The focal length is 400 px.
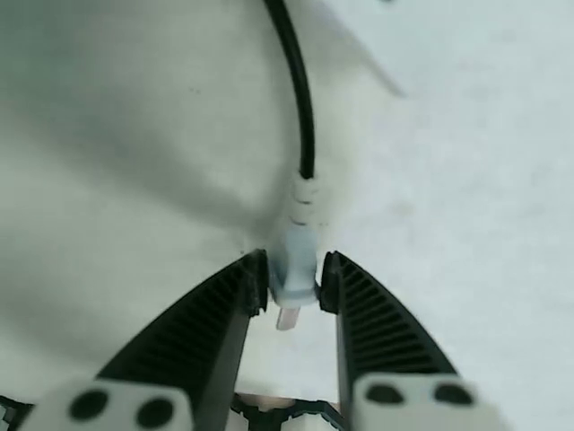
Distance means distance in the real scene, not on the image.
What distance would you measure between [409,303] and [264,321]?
0.059m

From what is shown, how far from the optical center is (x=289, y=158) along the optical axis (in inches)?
4.13

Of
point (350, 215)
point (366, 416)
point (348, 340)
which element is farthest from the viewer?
point (350, 215)

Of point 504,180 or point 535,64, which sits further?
point 504,180

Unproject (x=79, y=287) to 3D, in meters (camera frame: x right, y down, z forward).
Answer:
(-0.083, 0.027, 0.155)

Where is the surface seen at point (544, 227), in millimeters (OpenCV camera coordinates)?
(73, 3, 120)

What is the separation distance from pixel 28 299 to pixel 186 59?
13.2 centimetres

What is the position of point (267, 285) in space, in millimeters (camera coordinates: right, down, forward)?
(-9, 22, 126)

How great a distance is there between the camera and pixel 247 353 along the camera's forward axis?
19.1 centimetres

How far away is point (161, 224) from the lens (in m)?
0.126

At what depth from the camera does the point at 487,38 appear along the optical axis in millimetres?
81

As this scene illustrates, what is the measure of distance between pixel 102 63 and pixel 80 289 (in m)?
0.100

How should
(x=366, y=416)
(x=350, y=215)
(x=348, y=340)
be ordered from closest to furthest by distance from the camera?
(x=366, y=416) < (x=348, y=340) < (x=350, y=215)

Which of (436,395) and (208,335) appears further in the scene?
(208,335)

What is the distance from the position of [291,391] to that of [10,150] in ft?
0.581

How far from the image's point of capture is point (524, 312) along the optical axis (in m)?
0.154

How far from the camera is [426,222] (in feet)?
0.394

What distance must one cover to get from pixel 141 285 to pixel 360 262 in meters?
0.082

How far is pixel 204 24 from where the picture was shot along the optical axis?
0.268ft

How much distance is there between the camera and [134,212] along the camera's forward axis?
0.123 m

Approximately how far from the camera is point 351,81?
0.089 metres

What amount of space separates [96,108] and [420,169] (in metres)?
0.082

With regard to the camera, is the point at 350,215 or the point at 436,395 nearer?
the point at 436,395
